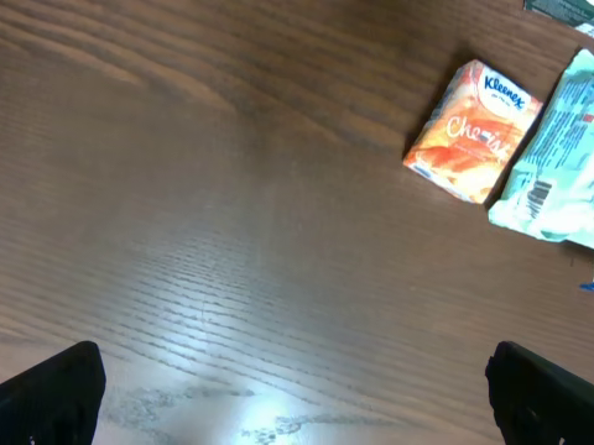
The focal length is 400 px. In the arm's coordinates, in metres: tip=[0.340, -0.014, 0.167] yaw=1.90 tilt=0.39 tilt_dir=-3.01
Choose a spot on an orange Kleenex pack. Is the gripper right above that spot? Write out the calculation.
Orange Kleenex pack: at (485, 111)
Where the gripper would land: (268, 255)
Gap right in the picture ≈ 0.127 m
Gap up in the picture ≈ 0.092 m
Picture right, in the arm's axes = (cos(yaw), sin(yaw)) = (cos(1.90), sin(1.90)) = (-0.323, 0.946)
Picture up, in the arm's axes = (-sin(yaw), cos(yaw)) = (-0.946, -0.323)
Move = gap right * picture right + gap up * picture up = 0.127 * (-0.323, 0.946) + 0.092 * (-0.946, -0.323) = (-0.128, 0.090) m
New position = tip + move = (0.340, -0.014) + (-0.128, 0.090) = (0.212, 0.076) m
Distance to move = sqrt((-0.128)^2 + 0.090^2) = 0.156 m
Lined up (within 0.02 m)? 0.156 >= 0.02, so no
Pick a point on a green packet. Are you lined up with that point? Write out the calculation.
Green packet: at (574, 173)
Where the gripper would land: (268, 255)
Gap right in the picture ≈ 0.184 m
Gap up in the picture ≈ 0.056 m
Picture right, in the arm's axes = (cos(yaw), sin(yaw)) = (cos(1.90), sin(1.90)) = (-0.323, 0.946)
Picture up, in the arm's axes = (-sin(yaw), cos(yaw)) = (-0.946, -0.323)
Move = gap right * picture right + gap up * picture up = 0.184 * (-0.323, 0.946) + 0.056 * (-0.946, -0.323) = (-0.112, 0.156) m
New position = tip + move = (0.340, -0.014) + (-0.112, 0.156) = (0.228, 0.142) m
Distance to move = sqrt((-0.112)^2 + 0.156^2) = 0.192 m
Lined up (within 0.02 m)? 0.192 >= 0.02, so no
